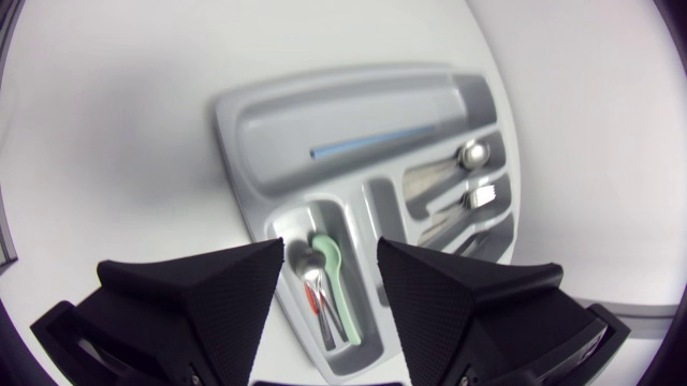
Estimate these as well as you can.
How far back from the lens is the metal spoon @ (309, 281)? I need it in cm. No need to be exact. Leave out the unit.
20

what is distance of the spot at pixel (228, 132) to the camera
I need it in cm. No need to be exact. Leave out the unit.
15

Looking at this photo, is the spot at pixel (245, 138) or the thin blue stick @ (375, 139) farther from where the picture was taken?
thin blue stick @ (375, 139)

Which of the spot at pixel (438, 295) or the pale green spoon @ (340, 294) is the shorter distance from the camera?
spot at pixel (438, 295)

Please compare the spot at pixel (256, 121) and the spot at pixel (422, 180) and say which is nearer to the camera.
spot at pixel (256, 121)

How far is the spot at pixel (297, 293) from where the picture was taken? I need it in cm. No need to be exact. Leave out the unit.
20

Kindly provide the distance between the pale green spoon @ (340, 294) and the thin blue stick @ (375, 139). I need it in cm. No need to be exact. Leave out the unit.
16

